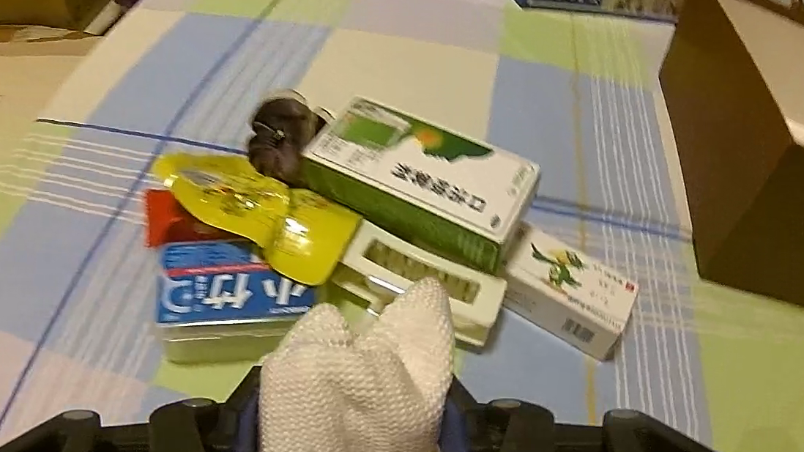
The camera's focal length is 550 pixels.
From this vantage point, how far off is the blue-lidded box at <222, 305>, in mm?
245
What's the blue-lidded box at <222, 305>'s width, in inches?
3.0
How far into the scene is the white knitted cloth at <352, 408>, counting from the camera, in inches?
4.9
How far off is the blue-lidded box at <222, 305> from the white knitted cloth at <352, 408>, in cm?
13.6
